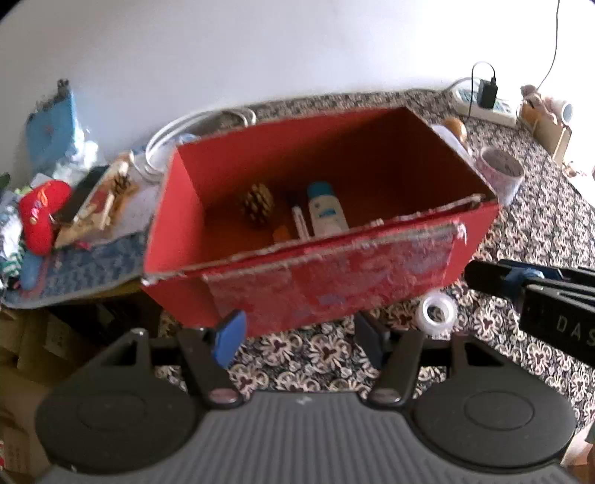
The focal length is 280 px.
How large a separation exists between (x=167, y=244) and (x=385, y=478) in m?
0.231

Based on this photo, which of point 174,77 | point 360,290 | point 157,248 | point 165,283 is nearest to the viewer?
point 165,283

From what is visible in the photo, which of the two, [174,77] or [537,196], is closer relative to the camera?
[537,196]

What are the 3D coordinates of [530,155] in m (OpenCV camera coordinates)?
(0.472, -0.195, 0.418)

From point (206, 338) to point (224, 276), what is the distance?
3.11 inches

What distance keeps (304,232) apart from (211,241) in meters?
0.122

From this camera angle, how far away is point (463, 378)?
6.1cm

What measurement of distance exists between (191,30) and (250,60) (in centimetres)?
16.1

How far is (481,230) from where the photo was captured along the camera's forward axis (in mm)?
206

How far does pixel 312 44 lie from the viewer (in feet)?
1.625

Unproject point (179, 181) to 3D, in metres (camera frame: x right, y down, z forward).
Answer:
(-0.140, -0.072, 0.273)

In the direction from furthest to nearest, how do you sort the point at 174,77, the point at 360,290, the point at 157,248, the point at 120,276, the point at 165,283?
the point at 174,77, the point at 120,276, the point at 360,290, the point at 157,248, the point at 165,283

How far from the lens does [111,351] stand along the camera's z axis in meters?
0.068

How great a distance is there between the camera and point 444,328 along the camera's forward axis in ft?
0.789

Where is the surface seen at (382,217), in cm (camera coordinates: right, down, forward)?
(9.6, -3.7, 34.1)

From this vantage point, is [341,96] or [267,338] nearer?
[267,338]

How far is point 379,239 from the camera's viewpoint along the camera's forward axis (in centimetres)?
17.5

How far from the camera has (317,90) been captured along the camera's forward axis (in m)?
0.591

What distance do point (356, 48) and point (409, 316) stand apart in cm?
57.9

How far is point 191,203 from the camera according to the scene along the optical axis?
0.311 m

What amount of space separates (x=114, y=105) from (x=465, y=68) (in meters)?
0.925

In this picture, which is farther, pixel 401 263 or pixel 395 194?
pixel 395 194

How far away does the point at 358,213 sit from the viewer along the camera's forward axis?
349mm
